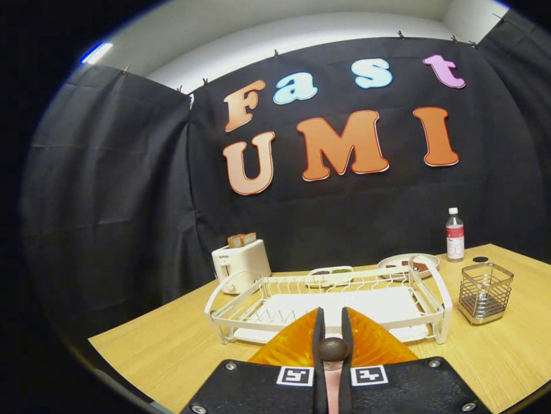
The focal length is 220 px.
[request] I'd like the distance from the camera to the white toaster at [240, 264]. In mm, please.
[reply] around 600 millimeters
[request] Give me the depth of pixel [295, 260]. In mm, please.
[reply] around 885 millimeters
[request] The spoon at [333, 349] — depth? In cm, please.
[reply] around 8 centimeters
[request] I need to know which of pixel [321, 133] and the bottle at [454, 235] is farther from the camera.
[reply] pixel [321, 133]
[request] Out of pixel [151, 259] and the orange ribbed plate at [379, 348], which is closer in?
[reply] the orange ribbed plate at [379, 348]
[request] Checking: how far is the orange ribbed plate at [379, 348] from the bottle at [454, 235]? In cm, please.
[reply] around 62 centimeters
